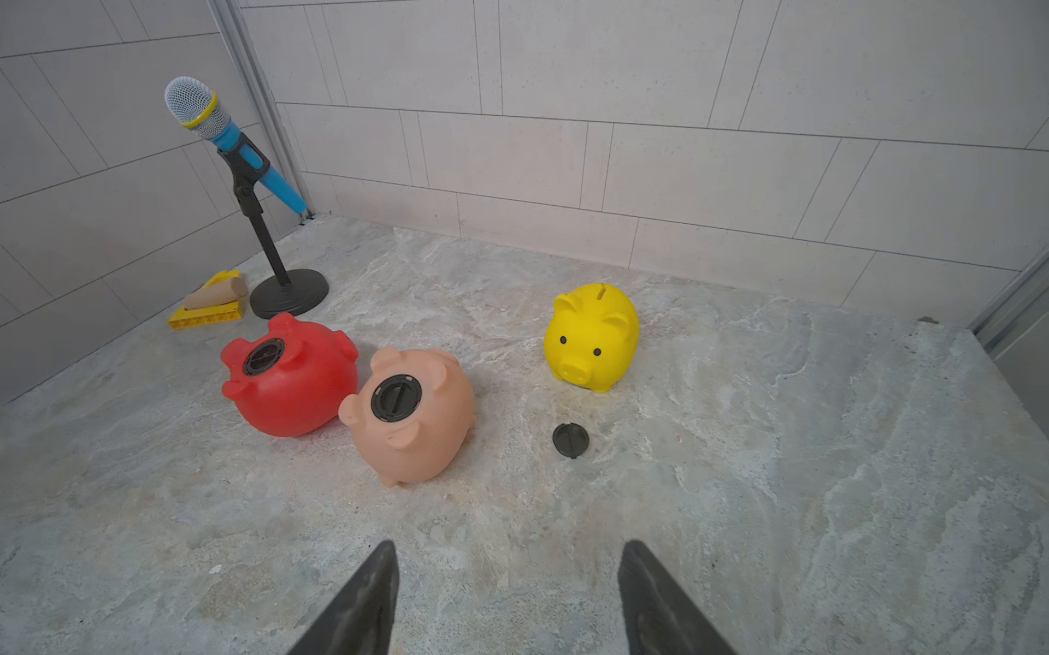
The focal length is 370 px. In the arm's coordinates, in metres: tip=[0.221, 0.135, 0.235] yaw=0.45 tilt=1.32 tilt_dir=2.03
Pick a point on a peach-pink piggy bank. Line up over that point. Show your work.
Peach-pink piggy bank: at (410, 419)
Spot straight below the gripper: below the image
Gap right in the image ≈ -0.087 m
Gap up in the image ≈ 0.149 m
Image right, in the arm's axes = (cos(yaw), sin(yaw)) = (cos(0.45), sin(0.45)) = (0.900, 0.435)
Image up, in the arm's axes = (-sin(yaw), cos(yaw)) = (-0.435, 0.900)
Move = gap right × image right + gap up × image up = -0.087 × (0.900, 0.435) + 0.149 × (-0.435, 0.900) = (-0.143, 0.096) m
Goal = tip + move = (0.221, 0.135) + (-0.143, 0.096) = (0.078, 0.231) m
Distance to move = √((-0.143)² + 0.096²) = 0.172 m
Lined up before the move (within 0.02 m)? 0.172 ≥ 0.02, so no
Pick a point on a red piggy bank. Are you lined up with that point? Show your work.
Red piggy bank: at (293, 374)
Spot straight below the gripper: below the image
Gap right in the image ≈ -0.209 m
Gap up in the image ≈ 0.203 m
Image right, in the arm's axes = (cos(yaw), sin(yaw)) = (cos(0.45), sin(0.45)) = (0.900, 0.435)
Image up, in the arm's axes = (-sin(yaw), cos(yaw)) = (-0.435, 0.900)
Move = gap right × image right + gap up × image up = -0.209 × (0.900, 0.435) + 0.203 × (-0.435, 0.900) = (-0.276, 0.092) m
Goal = tip + move = (0.221, 0.135) + (-0.276, 0.092) = (-0.055, 0.227) m
Distance to move = √((-0.276)² + 0.092²) = 0.291 m
Lined up (within 0.02 m)? 0.291 ≥ 0.02, so no
